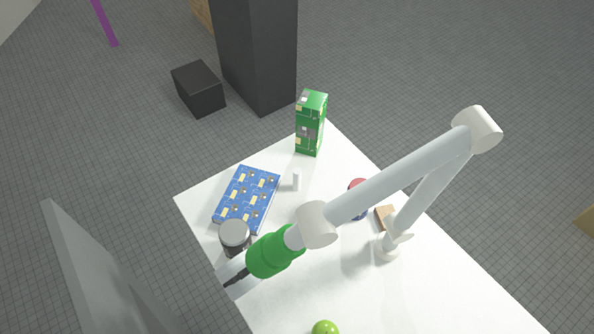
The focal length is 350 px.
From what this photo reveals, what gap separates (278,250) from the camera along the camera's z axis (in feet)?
1.94

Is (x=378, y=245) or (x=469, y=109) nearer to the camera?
(x=469, y=109)

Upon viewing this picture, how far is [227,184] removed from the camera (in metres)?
1.03

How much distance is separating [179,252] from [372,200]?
1.54 m

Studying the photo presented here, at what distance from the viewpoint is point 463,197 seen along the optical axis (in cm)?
206.6

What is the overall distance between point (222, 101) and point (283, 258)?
6.466 feet

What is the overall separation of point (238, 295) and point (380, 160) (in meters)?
1.66

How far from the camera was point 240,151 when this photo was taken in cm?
223.9

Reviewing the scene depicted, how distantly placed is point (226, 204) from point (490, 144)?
656 millimetres

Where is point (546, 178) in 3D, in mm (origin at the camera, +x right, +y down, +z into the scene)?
(1540, 72, 2155)

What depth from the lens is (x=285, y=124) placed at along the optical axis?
238.1 centimetres

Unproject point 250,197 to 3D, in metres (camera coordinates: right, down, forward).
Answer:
(-0.128, 0.086, 0.970)

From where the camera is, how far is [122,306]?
84.7 centimetres

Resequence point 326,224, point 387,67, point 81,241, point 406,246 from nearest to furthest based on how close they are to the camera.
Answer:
1. point 326,224
2. point 81,241
3. point 406,246
4. point 387,67

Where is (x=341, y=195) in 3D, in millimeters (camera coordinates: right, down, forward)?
(70, 45, 546)

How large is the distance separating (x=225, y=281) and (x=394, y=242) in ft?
1.27

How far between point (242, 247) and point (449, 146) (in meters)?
0.51

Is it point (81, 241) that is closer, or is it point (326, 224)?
point (326, 224)

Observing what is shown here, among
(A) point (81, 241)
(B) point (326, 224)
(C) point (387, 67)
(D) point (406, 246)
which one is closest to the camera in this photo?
(B) point (326, 224)

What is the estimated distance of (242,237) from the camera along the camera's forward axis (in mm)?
812

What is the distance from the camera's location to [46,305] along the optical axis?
1.67 meters

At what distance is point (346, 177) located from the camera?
1.05 metres

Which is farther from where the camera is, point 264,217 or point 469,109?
point 264,217
